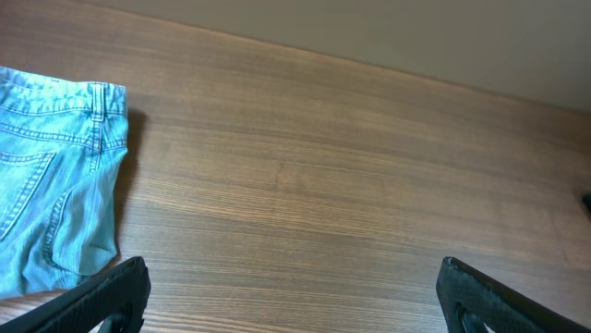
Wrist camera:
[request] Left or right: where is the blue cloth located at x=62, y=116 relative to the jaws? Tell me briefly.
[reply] Left, judging by the image.
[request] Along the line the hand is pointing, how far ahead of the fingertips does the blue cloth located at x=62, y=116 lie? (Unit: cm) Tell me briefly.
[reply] It's 28.7 centimetres.
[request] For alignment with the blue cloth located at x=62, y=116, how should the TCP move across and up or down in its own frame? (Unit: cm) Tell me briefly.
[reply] Move 29.1 centimetres left and 3.3 centimetres down.
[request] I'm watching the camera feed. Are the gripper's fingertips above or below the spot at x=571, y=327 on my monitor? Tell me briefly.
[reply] The gripper's fingertips appear above the spot at x=571, y=327 in the picture.
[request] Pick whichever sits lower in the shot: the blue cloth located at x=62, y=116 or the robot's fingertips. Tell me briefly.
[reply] In the shot, the robot's fingertips appear lower than the blue cloth located at x=62, y=116.
